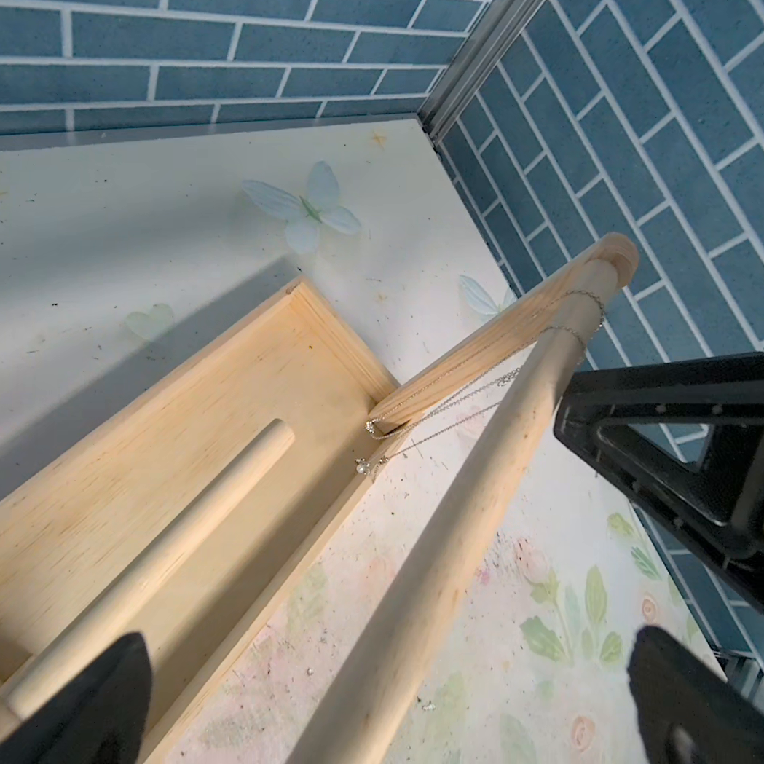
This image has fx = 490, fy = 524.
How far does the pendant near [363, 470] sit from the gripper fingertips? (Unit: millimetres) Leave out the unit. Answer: 303
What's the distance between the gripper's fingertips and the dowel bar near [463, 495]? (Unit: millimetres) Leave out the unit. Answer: 55
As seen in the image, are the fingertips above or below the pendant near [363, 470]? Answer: below
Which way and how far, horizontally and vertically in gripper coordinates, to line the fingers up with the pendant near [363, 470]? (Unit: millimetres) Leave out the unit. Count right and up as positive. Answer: -22, -166
